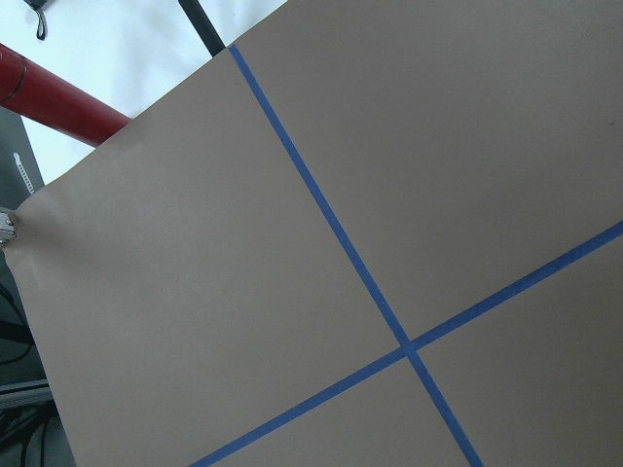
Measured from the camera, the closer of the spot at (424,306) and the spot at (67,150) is the spot at (424,306).
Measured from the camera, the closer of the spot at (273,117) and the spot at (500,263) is the spot at (500,263).
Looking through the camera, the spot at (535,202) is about 40.8 centimetres away.
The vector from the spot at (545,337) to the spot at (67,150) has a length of 70.6 centimetres.
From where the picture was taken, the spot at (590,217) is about 39.3 centimetres away.
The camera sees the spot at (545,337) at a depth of 38.9 centimetres.
